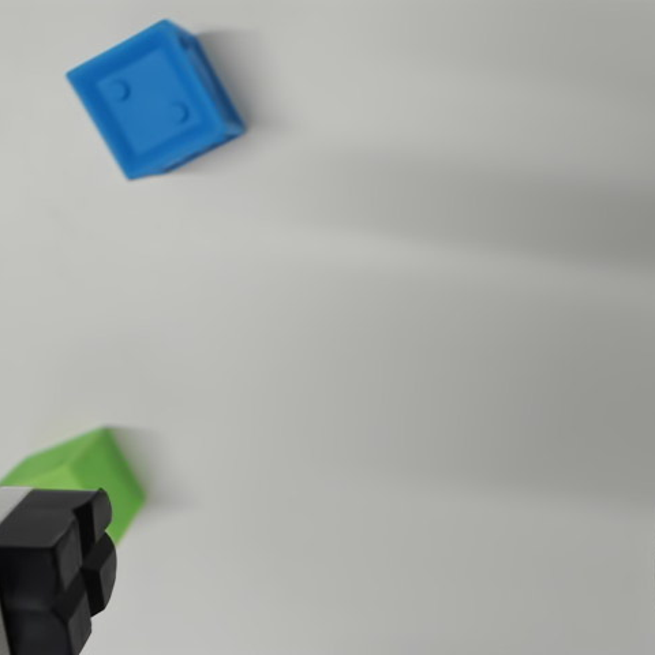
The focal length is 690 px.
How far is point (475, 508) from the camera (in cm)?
42.3
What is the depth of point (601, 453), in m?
0.416
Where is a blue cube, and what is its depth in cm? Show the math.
Pixel: (154, 98)
Endpoints: (101, 132), (212, 71)
Apparent size = sqrt((212 - 101)**2 + (132 - 71)**2) = 127 px
True size ~ 6.1 cm
Distance = focal length * true size / apparent size = 690 * 6.1 / 127 = 33.1 cm
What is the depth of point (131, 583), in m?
0.432
